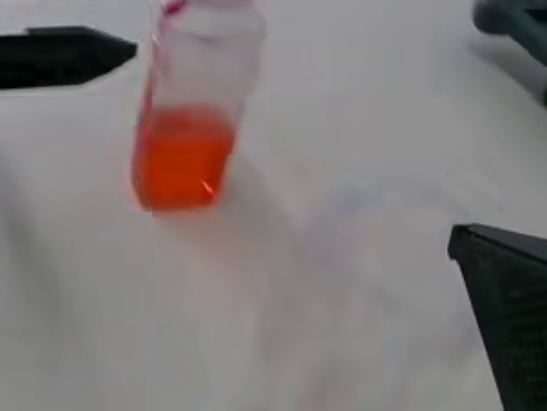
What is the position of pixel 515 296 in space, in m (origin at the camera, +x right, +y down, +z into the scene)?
(0.029, 0.011, 0.095)

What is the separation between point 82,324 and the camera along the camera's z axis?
1.190ft

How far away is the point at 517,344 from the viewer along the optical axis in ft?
0.311

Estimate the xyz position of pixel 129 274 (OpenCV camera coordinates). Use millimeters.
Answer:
(-80, 39, 395)

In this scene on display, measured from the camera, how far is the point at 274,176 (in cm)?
48.5

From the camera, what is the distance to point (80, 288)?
379 millimetres

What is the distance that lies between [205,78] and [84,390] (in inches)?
6.64

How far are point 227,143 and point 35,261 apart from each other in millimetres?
128

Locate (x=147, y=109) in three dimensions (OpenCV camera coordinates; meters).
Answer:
(-0.068, -0.052, 0.385)

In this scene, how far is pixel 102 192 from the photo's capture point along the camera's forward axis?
1.423 feet

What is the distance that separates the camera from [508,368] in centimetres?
9.7

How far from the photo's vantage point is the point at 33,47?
0.300 meters

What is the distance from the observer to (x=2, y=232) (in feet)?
1.280

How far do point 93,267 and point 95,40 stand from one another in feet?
0.449

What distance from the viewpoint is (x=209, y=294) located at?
0.399m
